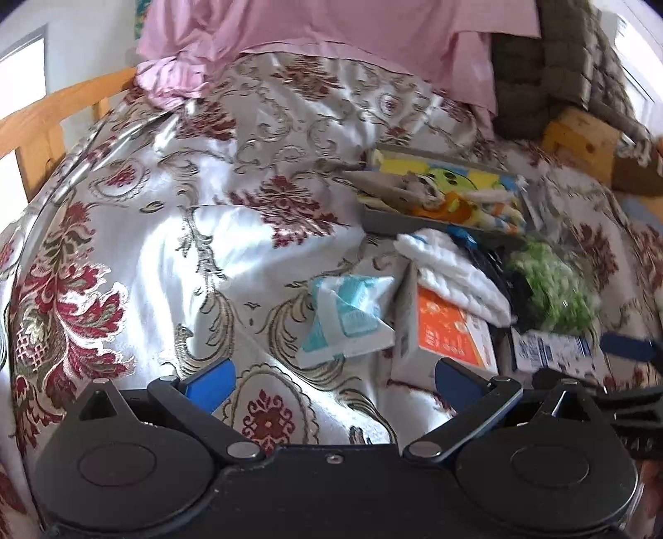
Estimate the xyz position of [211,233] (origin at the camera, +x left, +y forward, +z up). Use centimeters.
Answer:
(10.6, 24.9, 4.5)

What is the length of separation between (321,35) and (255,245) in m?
0.763

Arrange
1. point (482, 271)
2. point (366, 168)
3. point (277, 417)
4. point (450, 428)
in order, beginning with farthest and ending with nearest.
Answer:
point (366, 168) → point (482, 271) → point (277, 417) → point (450, 428)

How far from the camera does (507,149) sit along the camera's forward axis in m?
0.668

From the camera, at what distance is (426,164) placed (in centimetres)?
55.9

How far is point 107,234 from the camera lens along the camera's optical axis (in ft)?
0.611

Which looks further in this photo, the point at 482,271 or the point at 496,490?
the point at 482,271

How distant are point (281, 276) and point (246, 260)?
36mm

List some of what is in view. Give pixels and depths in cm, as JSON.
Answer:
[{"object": "blue pack", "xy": [348, 319], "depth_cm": 20.7}]

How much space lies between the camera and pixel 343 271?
30.6 centimetres

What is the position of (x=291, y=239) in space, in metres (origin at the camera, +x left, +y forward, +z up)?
(0.044, 0.310, 0.048)

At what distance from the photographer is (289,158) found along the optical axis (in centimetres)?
48.9

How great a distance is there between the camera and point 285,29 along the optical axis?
0.702 meters

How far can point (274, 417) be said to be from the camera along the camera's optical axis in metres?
0.183

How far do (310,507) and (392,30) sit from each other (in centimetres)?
115.6

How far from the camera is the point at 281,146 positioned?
0.497m

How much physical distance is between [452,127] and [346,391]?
0.657 m

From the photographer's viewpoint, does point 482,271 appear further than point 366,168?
No
